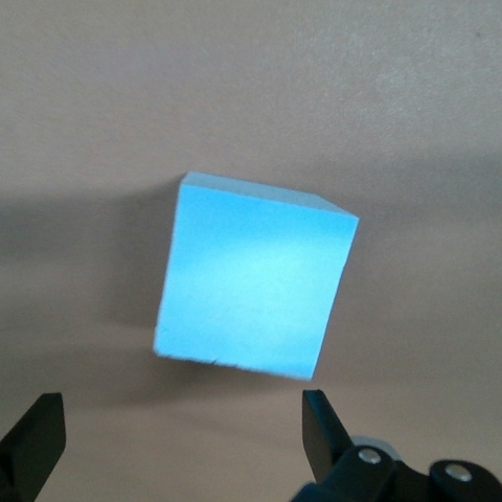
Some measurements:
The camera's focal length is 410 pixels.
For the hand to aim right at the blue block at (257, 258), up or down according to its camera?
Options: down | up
up
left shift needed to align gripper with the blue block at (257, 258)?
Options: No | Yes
No
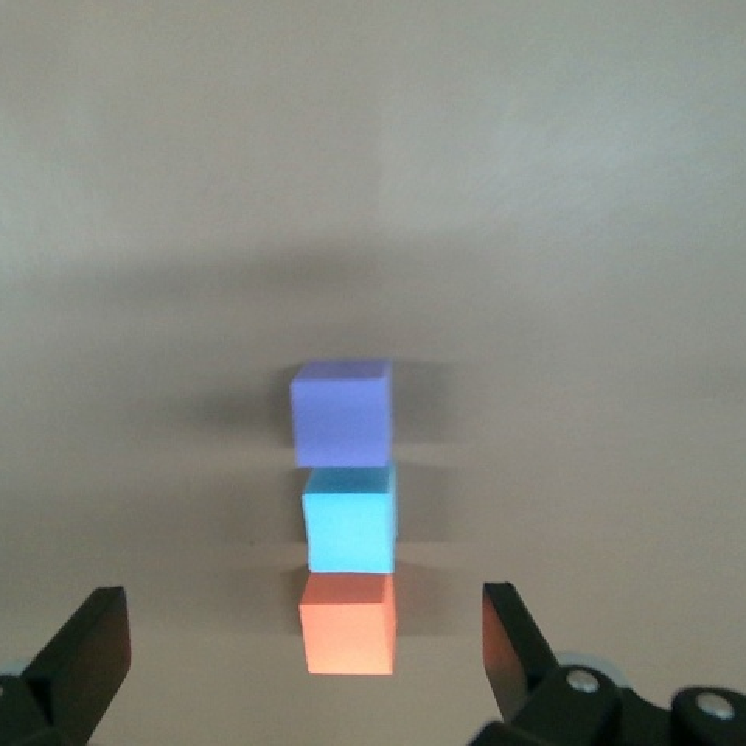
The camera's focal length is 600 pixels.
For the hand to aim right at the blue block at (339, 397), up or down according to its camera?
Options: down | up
up
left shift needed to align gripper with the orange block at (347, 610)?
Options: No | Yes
No
